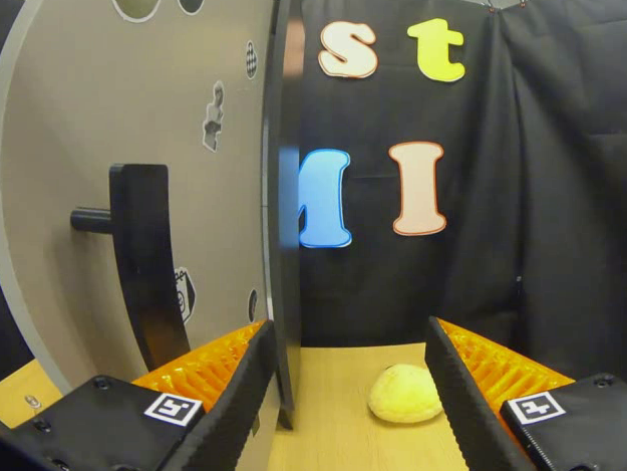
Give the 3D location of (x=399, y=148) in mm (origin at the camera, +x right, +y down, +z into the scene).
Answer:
(234, -268, 820)

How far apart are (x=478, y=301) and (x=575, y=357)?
0.38m

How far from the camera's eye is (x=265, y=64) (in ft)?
1.09

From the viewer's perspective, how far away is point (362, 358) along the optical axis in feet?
2.65

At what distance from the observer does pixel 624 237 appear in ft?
1.68

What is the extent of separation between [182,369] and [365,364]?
0.76 meters

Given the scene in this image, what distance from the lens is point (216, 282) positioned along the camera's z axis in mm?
262

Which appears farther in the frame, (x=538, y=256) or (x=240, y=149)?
(x=538, y=256)

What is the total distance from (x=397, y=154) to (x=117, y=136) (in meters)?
0.79

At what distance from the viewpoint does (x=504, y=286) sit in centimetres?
83.4

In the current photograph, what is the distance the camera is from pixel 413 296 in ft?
2.89

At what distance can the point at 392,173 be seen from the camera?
827mm

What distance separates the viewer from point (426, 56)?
0.79 m

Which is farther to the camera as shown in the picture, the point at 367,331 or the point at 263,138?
the point at 367,331

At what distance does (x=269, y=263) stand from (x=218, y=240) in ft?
0.44

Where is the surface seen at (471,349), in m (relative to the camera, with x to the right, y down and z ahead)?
(0.063, 0.056, 0.114)

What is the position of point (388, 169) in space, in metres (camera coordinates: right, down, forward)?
(0.201, -0.200, 0.825)

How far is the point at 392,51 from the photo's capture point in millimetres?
791

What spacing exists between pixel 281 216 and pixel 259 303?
12.4 cm

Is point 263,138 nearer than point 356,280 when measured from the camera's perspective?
Yes

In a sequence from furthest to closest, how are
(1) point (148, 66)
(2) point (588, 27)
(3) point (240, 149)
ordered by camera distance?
(2) point (588, 27) > (3) point (240, 149) > (1) point (148, 66)

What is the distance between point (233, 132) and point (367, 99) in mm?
650

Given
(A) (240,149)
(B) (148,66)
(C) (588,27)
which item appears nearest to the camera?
(B) (148,66)
